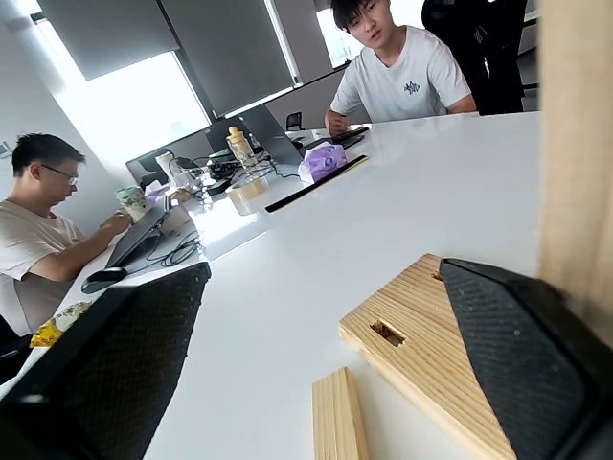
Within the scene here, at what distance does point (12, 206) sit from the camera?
929 millimetres

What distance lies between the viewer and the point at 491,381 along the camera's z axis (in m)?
0.07

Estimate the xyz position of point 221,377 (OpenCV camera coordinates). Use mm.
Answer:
(-99, 134, 305)

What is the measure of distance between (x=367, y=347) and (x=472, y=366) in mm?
174

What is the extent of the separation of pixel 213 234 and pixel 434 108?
3.041 feet

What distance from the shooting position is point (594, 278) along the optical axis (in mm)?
67

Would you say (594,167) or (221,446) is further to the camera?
(221,446)

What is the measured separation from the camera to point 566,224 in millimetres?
68

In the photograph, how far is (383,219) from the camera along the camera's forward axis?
0.48 metres

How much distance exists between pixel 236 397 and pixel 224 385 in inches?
0.98

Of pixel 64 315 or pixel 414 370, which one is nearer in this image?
pixel 414 370

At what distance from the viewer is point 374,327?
0.26m

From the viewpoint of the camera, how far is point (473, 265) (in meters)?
0.08

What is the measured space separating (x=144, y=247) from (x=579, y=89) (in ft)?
3.05

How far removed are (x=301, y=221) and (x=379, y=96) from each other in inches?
32.45

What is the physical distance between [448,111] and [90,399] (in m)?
1.24

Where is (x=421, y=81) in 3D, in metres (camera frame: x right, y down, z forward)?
(0.376, -0.594, 1.037)

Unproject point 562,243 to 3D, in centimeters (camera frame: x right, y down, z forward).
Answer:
(5.9, -0.1, 7.0)

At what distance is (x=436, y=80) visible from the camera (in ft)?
3.32

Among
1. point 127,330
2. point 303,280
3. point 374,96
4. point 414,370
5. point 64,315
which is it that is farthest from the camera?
point 374,96

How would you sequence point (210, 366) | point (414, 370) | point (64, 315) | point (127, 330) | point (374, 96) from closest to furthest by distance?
point (127, 330) → point (414, 370) → point (210, 366) → point (64, 315) → point (374, 96)

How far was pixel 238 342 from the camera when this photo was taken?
0.34 metres
